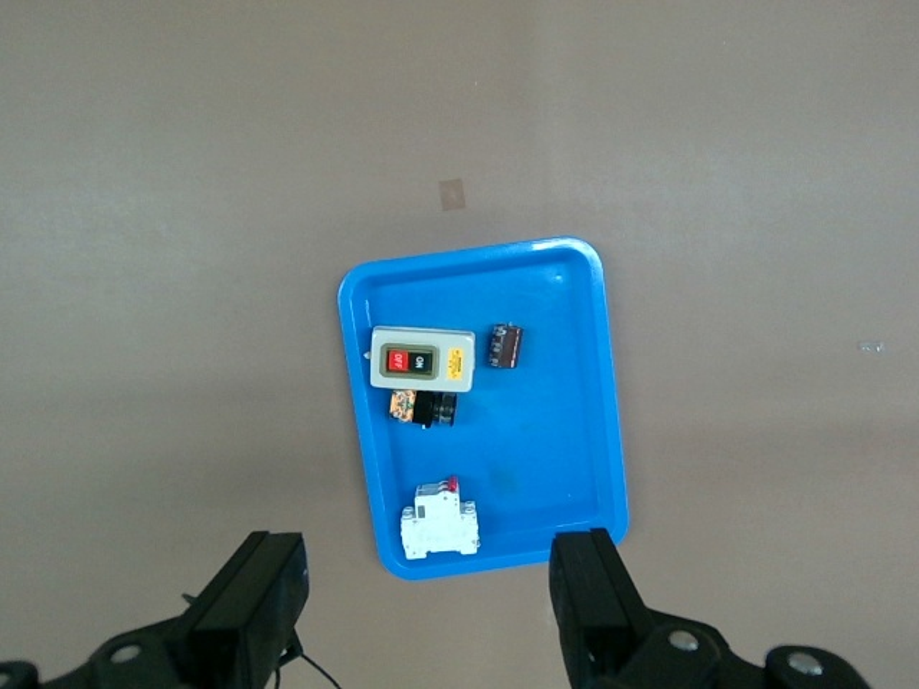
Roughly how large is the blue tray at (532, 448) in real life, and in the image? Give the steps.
Actual size ≈ 32.5 cm
Edges: (465, 251), (506, 565)
Apparent size = √((506 − 465)² + (565 − 251)²) = 317 px
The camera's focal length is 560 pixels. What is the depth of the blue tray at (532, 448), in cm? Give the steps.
Depth = focal length × actual size ÷ apparent size = 560 × 32.5 ÷ 317 = 57.4 cm
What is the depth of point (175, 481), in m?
0.589
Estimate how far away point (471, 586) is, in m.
0.612
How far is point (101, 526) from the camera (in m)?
0.593
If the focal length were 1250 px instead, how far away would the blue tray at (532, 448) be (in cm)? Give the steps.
Depth = focal length × actual size ÷ apparent size = 1250 × 32.5 ÷ 317 = 128.2 cm
